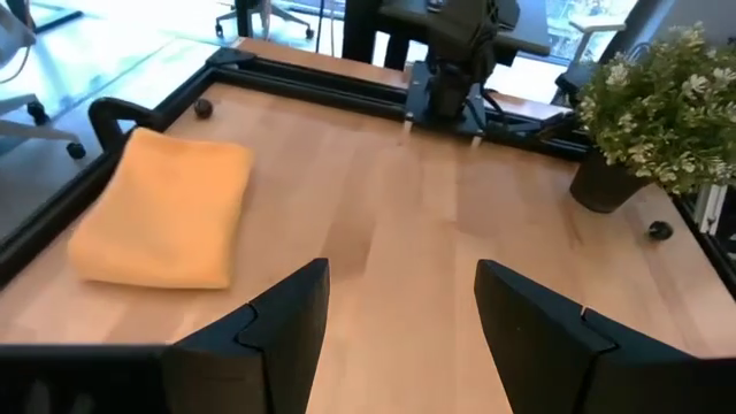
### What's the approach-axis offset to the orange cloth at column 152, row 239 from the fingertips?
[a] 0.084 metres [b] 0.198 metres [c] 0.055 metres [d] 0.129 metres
b

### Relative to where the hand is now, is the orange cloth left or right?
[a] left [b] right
a

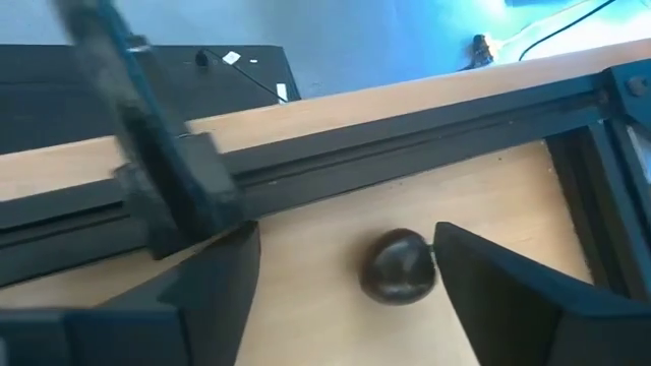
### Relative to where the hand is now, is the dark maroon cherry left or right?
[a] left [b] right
b

